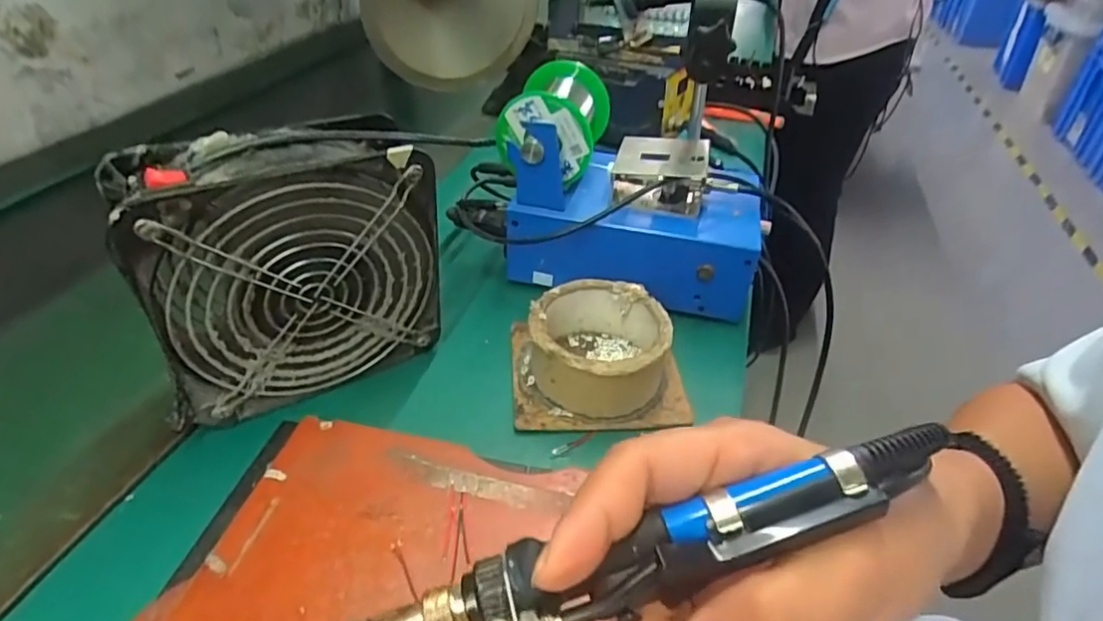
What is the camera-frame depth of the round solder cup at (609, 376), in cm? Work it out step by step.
Opposite edges: (529, 336), (673, 336)
Actual size across the view ~ 9.2 cm
Size in the image = 673 - 529 = 144 px
Focal length ~ 600 px
Distance = focal length * actual size / size in the image = 600 * 9.2 / 144 = 38.3 cm
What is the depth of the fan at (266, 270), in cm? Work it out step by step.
Opposite edges: (107, 246), (437, 246)
Actual size across the view ~ 18.6 cm
Size in the image = 437 - 107 = 330 px
Distance = focal length * actual size / size in the image = 600 * 18.6 / 330 = 33.8 cm
